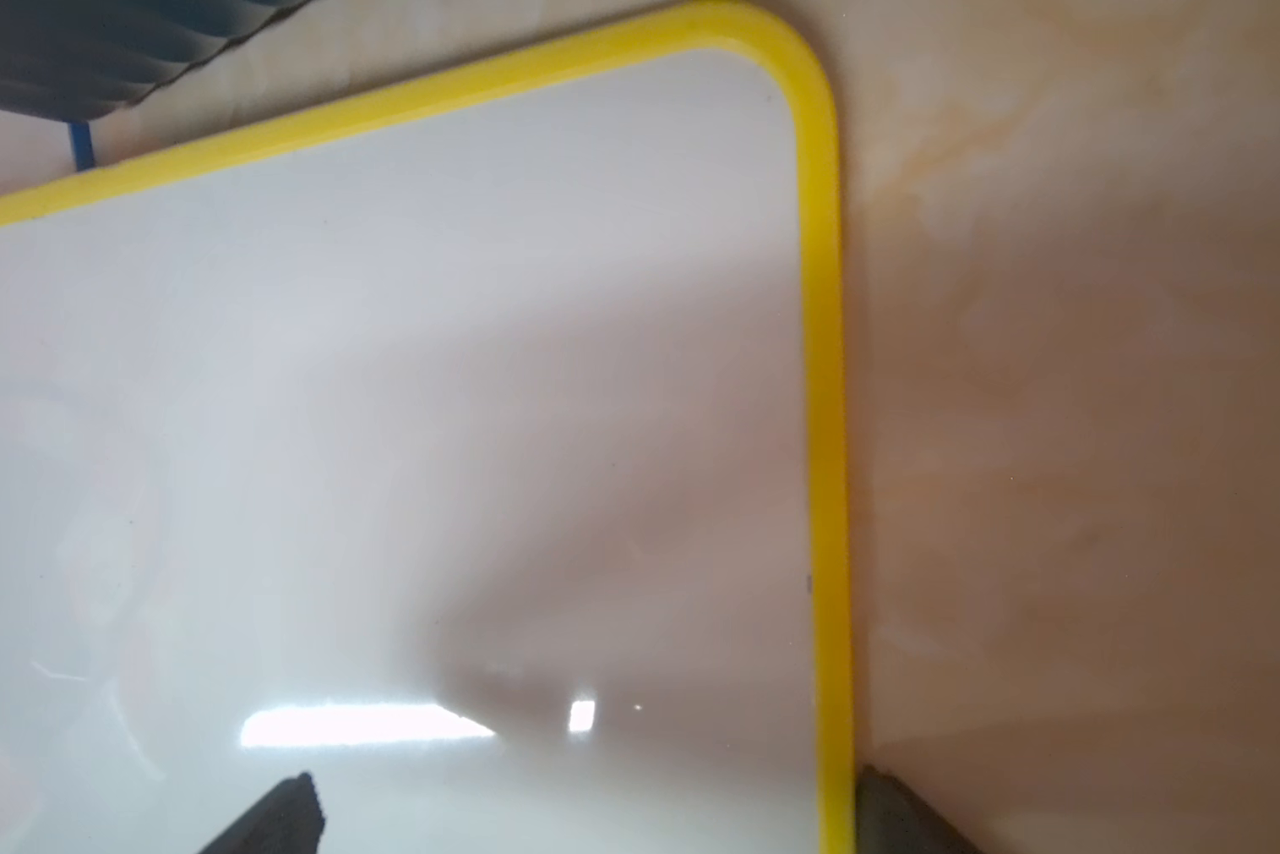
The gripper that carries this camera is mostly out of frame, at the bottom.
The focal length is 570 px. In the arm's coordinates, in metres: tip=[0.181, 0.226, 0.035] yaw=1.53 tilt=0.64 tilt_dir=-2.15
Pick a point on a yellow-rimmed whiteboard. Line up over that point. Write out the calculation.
Yellow-rimmed whiteboard: pixel (316, 441)
Going straight down, the gripper lands at: (648, 743)
Offset right in the image ≈ -0.065 m
Offset up in the image ≈ 0.057 m
Image right, in the arm's axes = (cos(yaw), sin(yaw)) = (cos(1.53), sin(1.53)) = (0.041, 0.999)
Image up, in the arm's axes = (-sin(yaw), cos(yaw)) = (-0.999, 0.041)
Move = offset right × image right + offset up × image up = -0.065 × (0.041, 0.999) + 0.057 × (-0.999, 0.041) = (-0.060, -0.063) m
Goal = tip + move = (0.181, 0.226) + (-0.060, -0.063) = (0.121, 0.163) m
Distance to move = √((-0.060)² + (-0.063)²) = 0.087 m
Lined up to begin with (within 0.02 m)? 0.087 ≥ 0.02, so no
